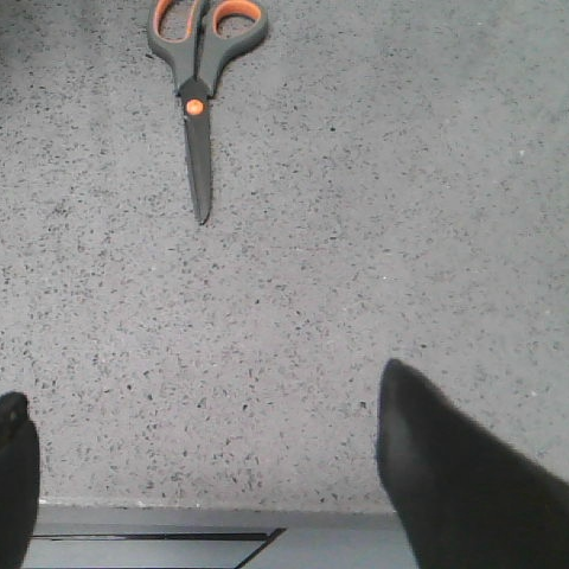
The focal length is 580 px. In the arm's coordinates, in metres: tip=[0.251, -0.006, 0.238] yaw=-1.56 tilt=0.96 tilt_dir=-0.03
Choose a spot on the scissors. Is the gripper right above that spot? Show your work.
Scissors: pixel (195, 74)
Where the gripper would land: (198, 547)
Error right in the picture ≈ 0.001 m
Error up in the picture ≈ 0.265 m
Picture right, in the arm's axes = (cos(yaw), sin(yaw)) = (cos(-1.56), sin(-1.56)) = (0.011, -1.000)
Picture up, in the arm's axes = (-sin(yaw), cos(yaw)) = (1.000, 0.011)
Move = error right · picture right + error up · picture up = 0.001 · (0.011, -1.000) + 0.265 · (1.000, 0.011) = (0.265, 0.002) m
Target = tip + move = (0.251, -0.006) + (0.265, 0.002) = (0.516, -0.004) m
Length of the move = √(0.265² + 0.002²) = 0.265 m
Lined up (within 0.02 m)? 0.265 ≥ 0.02, so no
